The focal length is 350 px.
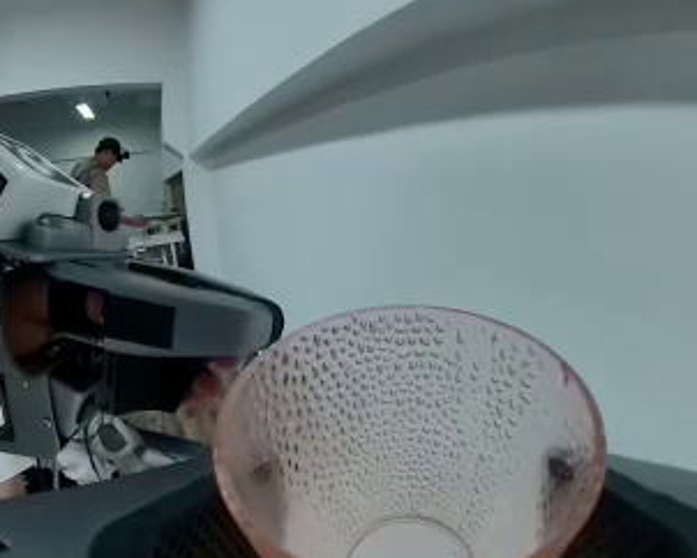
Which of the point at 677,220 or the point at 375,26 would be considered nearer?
the point at 677,220

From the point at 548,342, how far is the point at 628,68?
42.9cm

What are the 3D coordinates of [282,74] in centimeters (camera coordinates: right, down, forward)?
(-19.0, -54.4, 87.5)

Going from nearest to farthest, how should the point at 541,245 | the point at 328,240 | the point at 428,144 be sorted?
the point at 541,245
the point at 428,144
the point at 328,240

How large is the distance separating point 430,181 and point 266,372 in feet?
2.224

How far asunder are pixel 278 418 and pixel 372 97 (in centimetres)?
88.9

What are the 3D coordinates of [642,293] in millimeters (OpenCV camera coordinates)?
(385, 19, 361)

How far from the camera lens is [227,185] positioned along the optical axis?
233.8 centimetres

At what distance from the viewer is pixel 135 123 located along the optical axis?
460.5 centimetres

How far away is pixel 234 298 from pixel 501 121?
540 mm

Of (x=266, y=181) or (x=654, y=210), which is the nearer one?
(x=654, y=210)

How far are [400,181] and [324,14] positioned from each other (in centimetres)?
40.3

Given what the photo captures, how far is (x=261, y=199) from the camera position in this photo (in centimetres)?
170.8

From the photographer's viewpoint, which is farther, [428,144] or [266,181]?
[266,181]

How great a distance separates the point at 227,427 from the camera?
0.067m

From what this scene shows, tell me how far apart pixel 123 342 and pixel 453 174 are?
615 mm

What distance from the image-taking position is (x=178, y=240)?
11.372 ft

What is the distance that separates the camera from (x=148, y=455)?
48.36 inches

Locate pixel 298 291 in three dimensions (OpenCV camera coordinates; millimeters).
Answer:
(-206, 52, 1460)

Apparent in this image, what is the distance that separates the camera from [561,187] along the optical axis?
0.447 m

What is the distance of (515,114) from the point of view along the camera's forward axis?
49.3 cm

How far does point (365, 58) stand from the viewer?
715mm

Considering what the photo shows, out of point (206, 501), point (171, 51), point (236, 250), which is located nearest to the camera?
point (206, 501)
